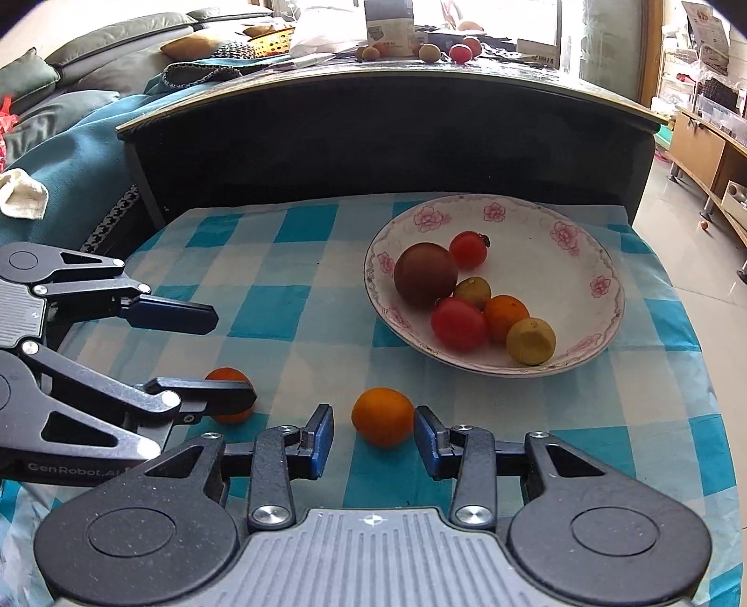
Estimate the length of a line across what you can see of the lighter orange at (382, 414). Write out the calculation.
Physical size: about 3.2 cm
Edge pixels: (380, 448), (384, 387)
Size in the image = sqrt((384 - 380)^2 + (448 - 387)^2) = 61 px
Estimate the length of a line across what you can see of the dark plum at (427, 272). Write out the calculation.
Physical size: about 4.3 cm
Edge pixels: (399, 294), (452, 254)
Size in the image = sqrt((452 - 399)^2 + (294 - 254)^2) = 66 px
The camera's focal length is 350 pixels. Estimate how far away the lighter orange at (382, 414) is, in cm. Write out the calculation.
Distance = focal length * physical size / size in the image = 350 * 3.2 / 61 = 18.4 cm
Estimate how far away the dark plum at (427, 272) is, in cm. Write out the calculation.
Distance = focal length * physical size / size in the image = 350 * 4.3 / 66 = 22.8 cm
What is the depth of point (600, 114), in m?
0.212
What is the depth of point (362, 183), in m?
0.337
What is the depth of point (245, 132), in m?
0.309
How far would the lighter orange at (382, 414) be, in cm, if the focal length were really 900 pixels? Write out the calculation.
Distance = focal length * physical size / size in the image = 900 * 3.2 / 61 = 47.2 cm
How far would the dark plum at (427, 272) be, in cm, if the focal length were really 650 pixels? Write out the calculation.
Distance = focal length * physical size / size in the image = 650 * 4.3 / 66 = 42.3 cm
